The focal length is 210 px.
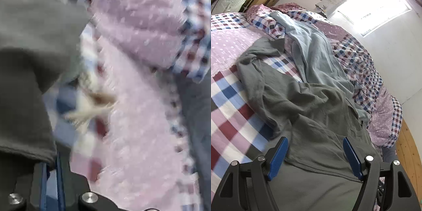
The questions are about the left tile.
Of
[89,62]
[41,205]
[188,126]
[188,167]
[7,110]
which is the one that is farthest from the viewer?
[188,126]

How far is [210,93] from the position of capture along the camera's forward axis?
61.6 cm

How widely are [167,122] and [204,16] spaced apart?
0.295 m

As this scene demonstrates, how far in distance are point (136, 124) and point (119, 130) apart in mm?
54

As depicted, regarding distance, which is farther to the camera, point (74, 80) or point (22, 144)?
point (74, 80)

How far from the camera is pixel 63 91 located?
205 millimetres

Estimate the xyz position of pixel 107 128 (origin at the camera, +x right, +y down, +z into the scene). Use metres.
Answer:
(0.002, 0.025, 0.229)

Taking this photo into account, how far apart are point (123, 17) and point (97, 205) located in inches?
17.66

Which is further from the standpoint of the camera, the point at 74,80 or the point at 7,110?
the point at 74,80

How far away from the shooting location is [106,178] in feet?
0.635

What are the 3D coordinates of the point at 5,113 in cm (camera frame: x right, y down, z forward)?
(-5.3, 0.5, 10.0)

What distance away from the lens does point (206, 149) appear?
0.476 metres

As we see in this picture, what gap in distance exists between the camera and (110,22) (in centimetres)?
42.3

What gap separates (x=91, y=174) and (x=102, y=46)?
22.9 centimetres

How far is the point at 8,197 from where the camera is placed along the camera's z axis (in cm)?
6.8

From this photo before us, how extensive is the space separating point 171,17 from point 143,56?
0.122 m

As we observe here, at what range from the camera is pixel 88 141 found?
0.643 feet

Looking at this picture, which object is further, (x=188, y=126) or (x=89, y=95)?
(x=188, y=126)

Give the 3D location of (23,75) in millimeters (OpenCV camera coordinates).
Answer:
(-43, -16, 102)

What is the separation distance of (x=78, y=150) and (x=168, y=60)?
1.285 ft

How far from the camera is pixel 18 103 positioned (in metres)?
0.102

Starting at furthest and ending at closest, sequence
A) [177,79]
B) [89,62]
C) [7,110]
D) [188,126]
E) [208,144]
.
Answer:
[177,79] > [188,126] > [208,144] > [89,62] > [7,110]

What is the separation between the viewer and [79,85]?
230 millimetres
